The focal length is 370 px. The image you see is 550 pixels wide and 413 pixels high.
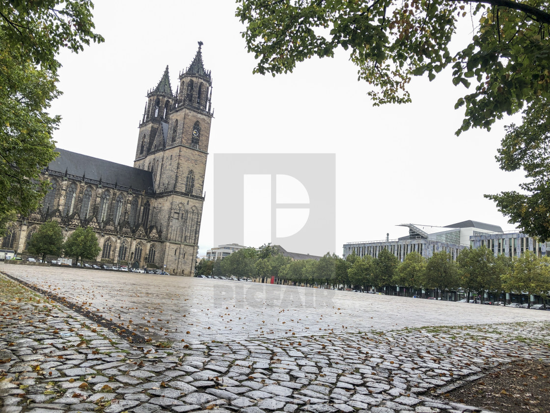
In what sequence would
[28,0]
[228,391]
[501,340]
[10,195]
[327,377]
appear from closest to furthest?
[228,391] < [327,377] < [28,0] < [501,340] < [10,195]

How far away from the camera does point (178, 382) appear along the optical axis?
3.78 meters

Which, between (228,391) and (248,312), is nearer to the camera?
(228,391)

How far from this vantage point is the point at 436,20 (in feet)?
20.9

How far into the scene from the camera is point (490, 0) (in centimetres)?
484

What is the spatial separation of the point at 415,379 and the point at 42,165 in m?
15.0

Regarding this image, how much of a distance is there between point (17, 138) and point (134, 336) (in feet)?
33.2

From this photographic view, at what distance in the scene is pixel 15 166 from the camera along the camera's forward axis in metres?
13.9

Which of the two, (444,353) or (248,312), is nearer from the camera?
(444,353)

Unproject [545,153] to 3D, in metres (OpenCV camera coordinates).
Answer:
(11.35, -2.23, 15.46)

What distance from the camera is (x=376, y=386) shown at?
4258 millimetres

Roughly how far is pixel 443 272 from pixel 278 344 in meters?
59.5

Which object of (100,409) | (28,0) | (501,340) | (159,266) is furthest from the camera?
(159,266)

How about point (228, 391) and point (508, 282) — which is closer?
point (228, 391)

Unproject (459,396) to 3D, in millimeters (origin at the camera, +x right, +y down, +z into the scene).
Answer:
(2084, 2140, 4160)

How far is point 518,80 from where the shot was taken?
491cm

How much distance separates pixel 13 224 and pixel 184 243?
2946 centimetres

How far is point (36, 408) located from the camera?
9.55 feet

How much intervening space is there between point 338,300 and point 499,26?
20.6 meters

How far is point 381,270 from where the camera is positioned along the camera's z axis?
226ft

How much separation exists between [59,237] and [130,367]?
59.3 meters

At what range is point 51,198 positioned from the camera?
6650 centimetres

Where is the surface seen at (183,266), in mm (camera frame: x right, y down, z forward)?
(-18366, 12064, 74000)
